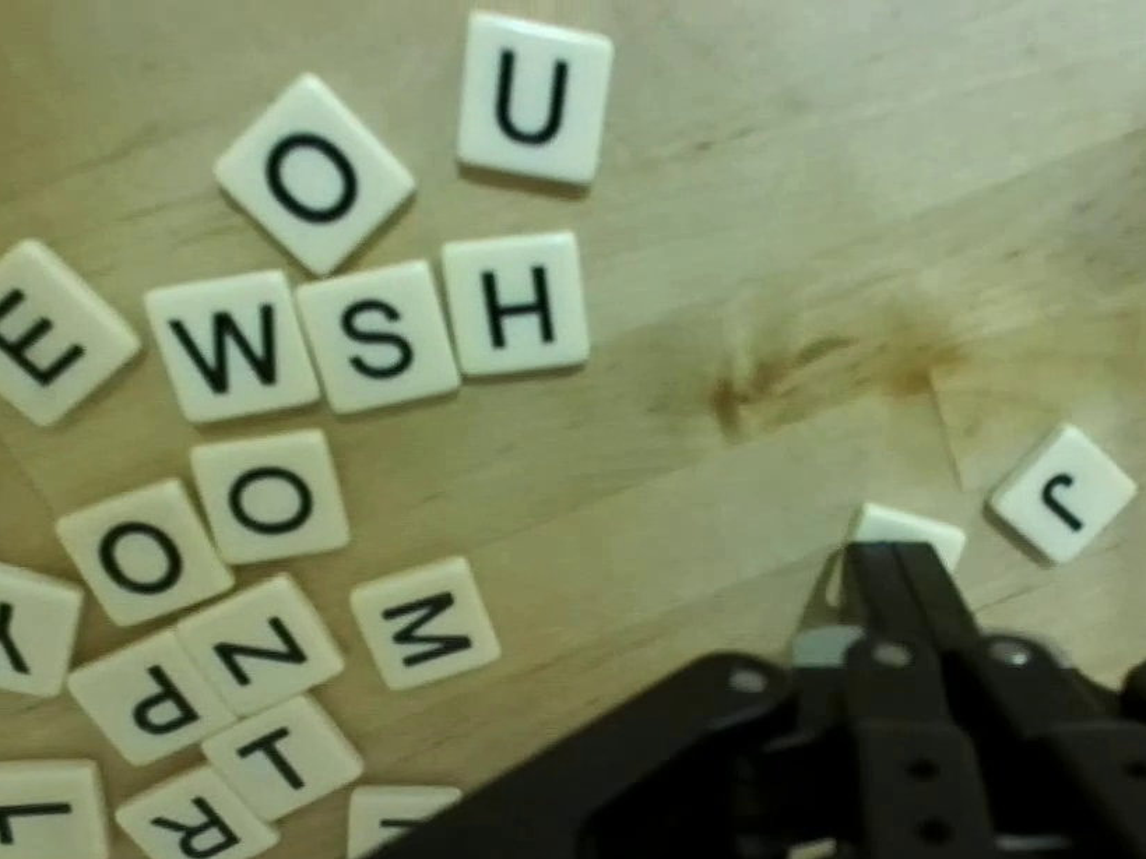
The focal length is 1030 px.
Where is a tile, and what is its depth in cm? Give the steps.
Location: (309, 172)
Endpoints: (264, 227), (365, 126)
Apparent size = sqrt((365 - 264)^2 + (227 - 126)^2) = 143 px
Actual size ≈ 1.9 cm
Depth = focal length * actual size / apparent size = 1030 * 1.9 / 143 = 13.7 cm
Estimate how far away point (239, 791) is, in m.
0.17
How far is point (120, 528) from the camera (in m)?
0.15
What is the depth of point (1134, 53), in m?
0.15
